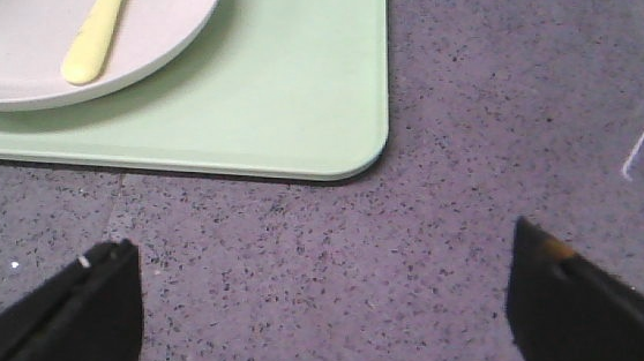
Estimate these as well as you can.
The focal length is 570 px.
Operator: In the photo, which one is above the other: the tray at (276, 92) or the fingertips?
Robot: The tray at (276, 92)
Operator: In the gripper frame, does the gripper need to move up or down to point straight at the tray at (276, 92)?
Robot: Down
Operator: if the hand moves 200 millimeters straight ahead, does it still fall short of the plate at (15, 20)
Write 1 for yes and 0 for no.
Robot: 1
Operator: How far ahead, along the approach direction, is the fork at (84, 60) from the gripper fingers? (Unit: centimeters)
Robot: 25 centimeters
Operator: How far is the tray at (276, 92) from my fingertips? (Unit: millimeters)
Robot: 233 millimeters
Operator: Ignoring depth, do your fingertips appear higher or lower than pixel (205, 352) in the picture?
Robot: Higher
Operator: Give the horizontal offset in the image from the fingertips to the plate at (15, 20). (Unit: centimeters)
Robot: Left: 21 centimeters
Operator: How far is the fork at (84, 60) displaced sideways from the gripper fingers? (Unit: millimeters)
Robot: Left: 146 millimeters
